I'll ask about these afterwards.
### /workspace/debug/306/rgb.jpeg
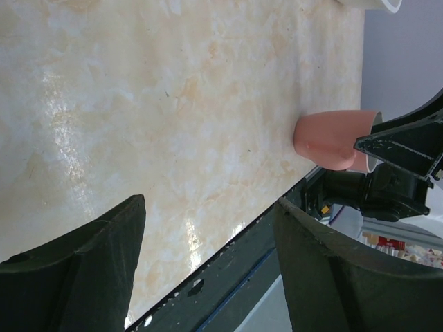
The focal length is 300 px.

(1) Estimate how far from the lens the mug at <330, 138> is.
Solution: 39.6cm
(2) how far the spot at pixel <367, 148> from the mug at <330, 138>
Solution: 4.9cm
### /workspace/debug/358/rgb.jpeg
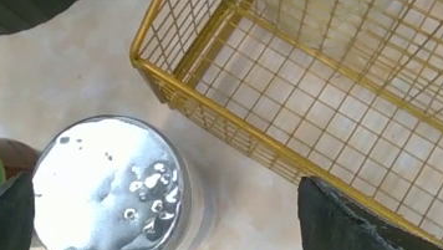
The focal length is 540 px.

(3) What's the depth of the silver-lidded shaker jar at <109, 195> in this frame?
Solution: 18.4cm
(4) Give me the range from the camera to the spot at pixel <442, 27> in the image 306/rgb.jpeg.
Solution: 62.9cm
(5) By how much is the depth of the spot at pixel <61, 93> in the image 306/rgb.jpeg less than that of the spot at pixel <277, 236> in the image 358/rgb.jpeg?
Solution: 15.0cm
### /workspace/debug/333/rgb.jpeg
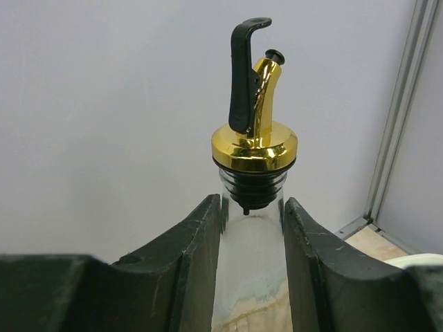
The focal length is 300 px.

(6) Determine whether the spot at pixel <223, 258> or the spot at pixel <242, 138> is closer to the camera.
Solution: the spot at pixel <242, 138>
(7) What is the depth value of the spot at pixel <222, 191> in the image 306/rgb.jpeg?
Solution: 32.3cm
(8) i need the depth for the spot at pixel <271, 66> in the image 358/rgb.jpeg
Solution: 34.3cm
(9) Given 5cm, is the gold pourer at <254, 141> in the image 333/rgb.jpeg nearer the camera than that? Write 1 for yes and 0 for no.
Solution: 0
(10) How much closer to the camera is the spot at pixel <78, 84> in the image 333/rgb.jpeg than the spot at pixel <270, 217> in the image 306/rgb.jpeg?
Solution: 11.5cm
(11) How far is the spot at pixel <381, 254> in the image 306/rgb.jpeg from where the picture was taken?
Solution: 8.4cm
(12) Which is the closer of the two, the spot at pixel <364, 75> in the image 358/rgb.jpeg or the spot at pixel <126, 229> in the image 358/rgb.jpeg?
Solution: the spot at pixel <126, 229> in the image 358/rgb.jpeg
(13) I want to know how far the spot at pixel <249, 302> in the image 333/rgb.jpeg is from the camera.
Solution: 16.2cm
